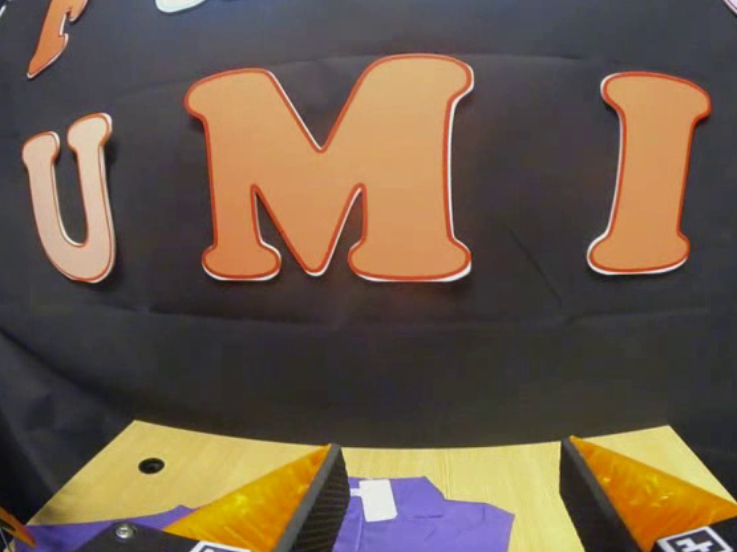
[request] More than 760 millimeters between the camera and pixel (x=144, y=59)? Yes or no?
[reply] No
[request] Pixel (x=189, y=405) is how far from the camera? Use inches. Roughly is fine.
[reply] ~28 inches
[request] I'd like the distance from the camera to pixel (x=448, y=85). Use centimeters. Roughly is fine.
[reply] ~42 centimeters
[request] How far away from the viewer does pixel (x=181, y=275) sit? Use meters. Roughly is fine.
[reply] ~0.57 meters
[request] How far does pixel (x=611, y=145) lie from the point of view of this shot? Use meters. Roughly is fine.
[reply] ~0.41 meters
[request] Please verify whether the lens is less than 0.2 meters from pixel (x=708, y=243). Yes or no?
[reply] No
